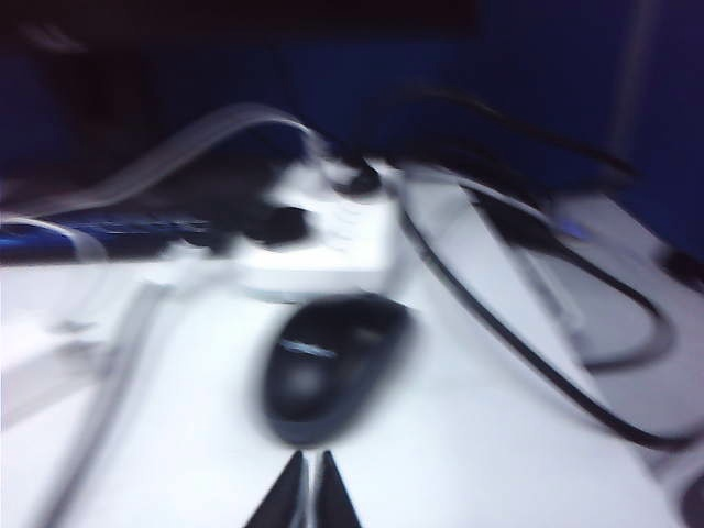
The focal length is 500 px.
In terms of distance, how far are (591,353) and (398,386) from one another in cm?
17.9

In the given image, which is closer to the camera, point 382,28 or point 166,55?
point 382,28

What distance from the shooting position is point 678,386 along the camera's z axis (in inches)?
12.84

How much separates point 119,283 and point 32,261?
0.086 meters

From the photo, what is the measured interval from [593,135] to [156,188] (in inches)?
18.59

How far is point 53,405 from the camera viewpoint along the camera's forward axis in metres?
0.247

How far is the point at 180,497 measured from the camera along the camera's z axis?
7.91 inches

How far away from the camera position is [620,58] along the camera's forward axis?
530 millimetres

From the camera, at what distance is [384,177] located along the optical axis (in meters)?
0.417

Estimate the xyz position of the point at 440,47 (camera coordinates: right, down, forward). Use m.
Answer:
(0.085, -0.223, 0.523)

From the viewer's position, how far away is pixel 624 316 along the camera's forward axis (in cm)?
39.3

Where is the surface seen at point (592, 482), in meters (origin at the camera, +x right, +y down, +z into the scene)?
(0.094, 0.089, 0.203)

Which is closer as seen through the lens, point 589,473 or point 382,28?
point 589,473

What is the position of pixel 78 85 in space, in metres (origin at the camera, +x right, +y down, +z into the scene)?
(-0.235, -0.149, 0.422)

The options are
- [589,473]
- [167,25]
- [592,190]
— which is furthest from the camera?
[592,190]

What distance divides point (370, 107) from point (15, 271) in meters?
0.367

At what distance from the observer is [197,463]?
0.214 m

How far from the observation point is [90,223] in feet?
1.322

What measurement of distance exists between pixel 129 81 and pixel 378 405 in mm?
346

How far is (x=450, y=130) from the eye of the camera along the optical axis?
0.564 metres

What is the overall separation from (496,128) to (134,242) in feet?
1.296

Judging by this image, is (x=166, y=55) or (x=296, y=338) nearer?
(x=296, y=338)

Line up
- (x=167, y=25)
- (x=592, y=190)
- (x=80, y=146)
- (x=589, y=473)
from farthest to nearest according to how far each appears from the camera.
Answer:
(x=592, y=190), (x=80, y=146), (x=167, y=25), (x=589, y=473)
